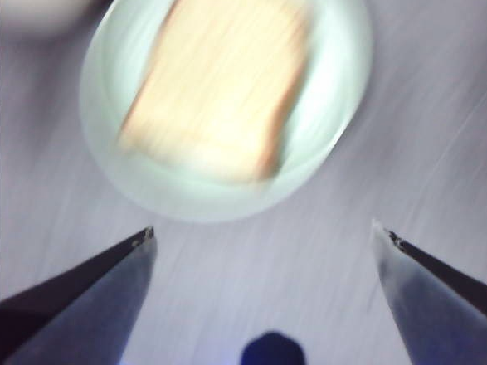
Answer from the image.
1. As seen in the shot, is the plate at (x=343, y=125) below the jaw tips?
no
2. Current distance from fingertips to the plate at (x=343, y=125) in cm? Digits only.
12.0
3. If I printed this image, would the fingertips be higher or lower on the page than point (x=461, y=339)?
higher
